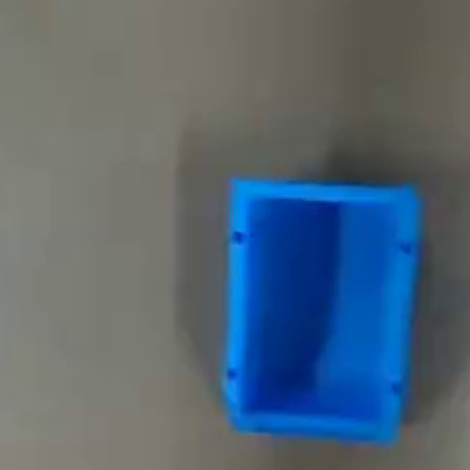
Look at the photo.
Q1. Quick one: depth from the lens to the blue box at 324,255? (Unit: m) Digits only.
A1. 0.567

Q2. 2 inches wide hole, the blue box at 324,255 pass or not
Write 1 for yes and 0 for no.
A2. 0

